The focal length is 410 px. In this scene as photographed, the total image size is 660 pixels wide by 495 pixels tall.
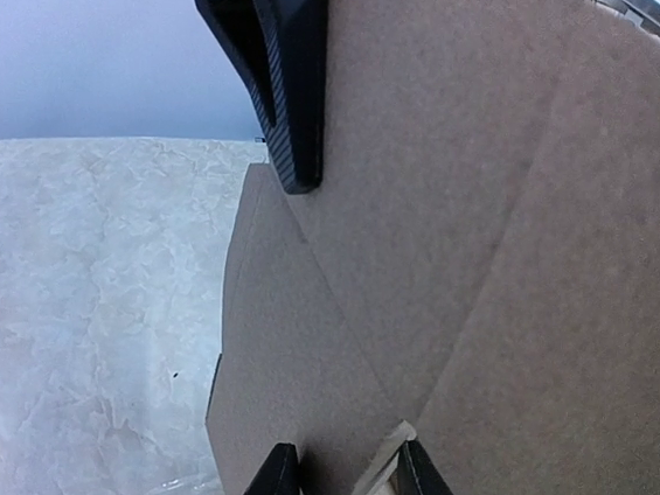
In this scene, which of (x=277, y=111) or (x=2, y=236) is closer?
(x=277, y=111)

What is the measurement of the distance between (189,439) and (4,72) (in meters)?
0.577

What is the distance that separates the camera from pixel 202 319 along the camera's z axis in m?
0.312

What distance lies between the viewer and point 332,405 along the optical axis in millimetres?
89

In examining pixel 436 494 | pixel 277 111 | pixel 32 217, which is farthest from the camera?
pixel 32 217

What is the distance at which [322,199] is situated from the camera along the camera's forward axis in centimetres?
9.0

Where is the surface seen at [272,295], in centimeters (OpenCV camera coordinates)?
(-1.7, 1.4, 12.0)

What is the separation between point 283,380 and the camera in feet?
0.371

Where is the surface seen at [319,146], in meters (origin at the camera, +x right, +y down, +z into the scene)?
(-0.002, -0.021, 0.085)

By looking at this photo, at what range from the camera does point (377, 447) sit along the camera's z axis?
0.075 meters

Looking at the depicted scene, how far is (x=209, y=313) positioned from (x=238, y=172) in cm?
21.4

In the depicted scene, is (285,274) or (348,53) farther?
(285,274)

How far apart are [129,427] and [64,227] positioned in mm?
221

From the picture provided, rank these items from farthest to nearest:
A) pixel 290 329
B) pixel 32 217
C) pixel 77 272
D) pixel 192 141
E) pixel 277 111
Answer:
pixel 192 141 > pixel 32 217 > pixel 77 272 > pixel 290 329 > pixel 277 111

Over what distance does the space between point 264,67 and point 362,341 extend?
0.224 feet

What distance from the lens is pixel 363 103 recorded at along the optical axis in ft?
0.235

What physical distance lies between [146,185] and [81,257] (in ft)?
0.411

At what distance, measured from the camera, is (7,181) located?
0.374 m

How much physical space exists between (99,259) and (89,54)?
339 millimetres

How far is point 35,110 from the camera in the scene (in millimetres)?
490

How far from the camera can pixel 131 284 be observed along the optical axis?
0.319 m

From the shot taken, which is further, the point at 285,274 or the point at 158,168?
the point at 158,168

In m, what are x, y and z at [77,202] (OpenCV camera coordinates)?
(-0.264, -0.048, 0.376)
